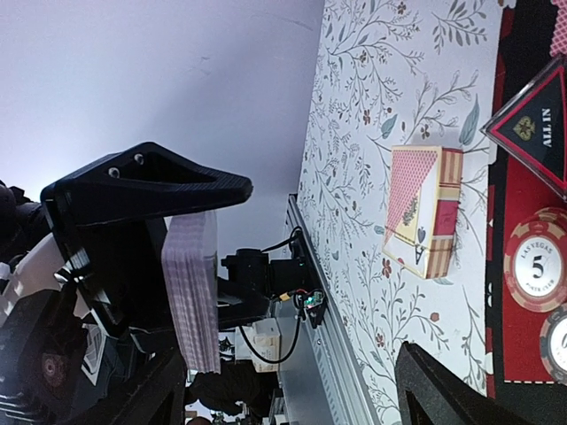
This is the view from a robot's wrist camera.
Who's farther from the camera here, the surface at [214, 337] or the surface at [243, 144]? surface at [243, 144]
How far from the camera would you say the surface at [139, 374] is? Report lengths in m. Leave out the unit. 0.071
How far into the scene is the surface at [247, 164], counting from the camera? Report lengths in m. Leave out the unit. 0.648
